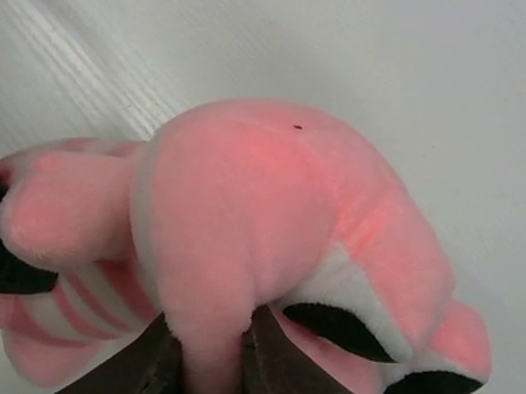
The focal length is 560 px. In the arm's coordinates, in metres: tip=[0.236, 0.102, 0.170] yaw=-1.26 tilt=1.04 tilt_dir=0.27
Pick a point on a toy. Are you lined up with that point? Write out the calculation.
Toy: pixel (252, 204)
Where the gripper would land if it went straight down: (218, 304)
Gap right in the picture ≈ 0.007 m
Gap up in the picture ≈ 0.023 m
Picture right, in the arm's axes = (cos(yaw), sin(yaw)) = (cos(-1.26), sin(-1.26)) = (0.306, -0.952)
Picture up, in the arm's axes = (-sin(yaw), cos(yaw)) = (0.952, 0.306)
Move = gap right × picture right + gap up × picture up = 0.007 × (0.306, -0.952) + 0.023 × (0.952, 0.306) = (0.024, 0.000) m
Target = tip + move = (0.236, 0.102) + (0.024, 0.000) = (0.260, 0.102) m
Length of the move = √(0.024² + 0.000²) = 0.024 m
Lined up (within 0.02 m)? 0.024 ≥ 0.02, so no
